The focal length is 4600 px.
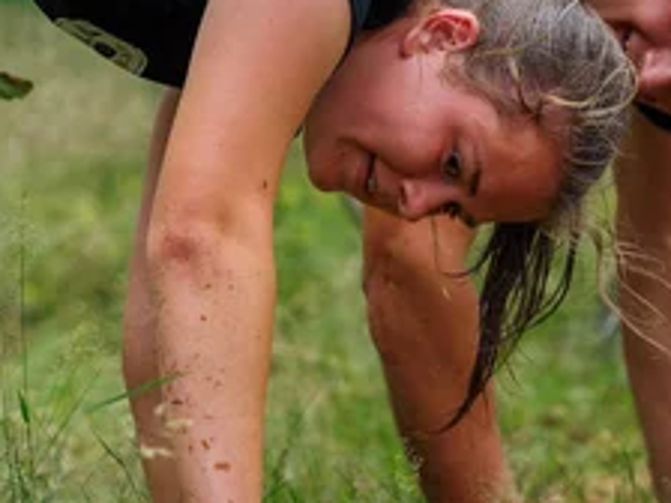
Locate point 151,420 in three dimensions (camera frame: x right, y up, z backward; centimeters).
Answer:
(-24, -22, -588)

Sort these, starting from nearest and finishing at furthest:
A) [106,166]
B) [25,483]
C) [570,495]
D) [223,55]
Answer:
[223,55] < [25,483] < [570,495] < [106,166]

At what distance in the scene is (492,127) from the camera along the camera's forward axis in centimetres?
545

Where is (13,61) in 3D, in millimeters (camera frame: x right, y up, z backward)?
(-776, 459, -11088)

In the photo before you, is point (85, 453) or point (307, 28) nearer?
point (307, 28)

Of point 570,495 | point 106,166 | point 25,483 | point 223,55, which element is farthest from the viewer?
point 106,166

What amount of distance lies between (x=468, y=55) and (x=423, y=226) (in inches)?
32.8

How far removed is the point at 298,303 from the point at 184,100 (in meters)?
4.59

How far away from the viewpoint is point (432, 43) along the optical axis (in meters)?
5.51

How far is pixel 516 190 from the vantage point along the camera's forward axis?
552cm

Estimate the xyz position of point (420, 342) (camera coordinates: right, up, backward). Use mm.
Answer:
(117, -125, -6278)

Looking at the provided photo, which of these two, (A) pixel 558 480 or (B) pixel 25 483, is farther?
(A) pixel 558 480

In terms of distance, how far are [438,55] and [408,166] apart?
15 cm

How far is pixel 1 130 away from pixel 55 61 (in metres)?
0.70

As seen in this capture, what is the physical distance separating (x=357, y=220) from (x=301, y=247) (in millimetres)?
2551

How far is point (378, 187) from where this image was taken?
552cm

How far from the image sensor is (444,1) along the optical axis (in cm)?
558

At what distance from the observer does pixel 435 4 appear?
5571 mm

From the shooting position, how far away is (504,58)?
5493 millimetres

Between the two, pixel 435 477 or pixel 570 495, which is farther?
pixel 570 495

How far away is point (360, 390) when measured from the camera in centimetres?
921

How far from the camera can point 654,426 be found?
7.00 meters

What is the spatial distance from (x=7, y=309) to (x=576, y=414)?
3.49m
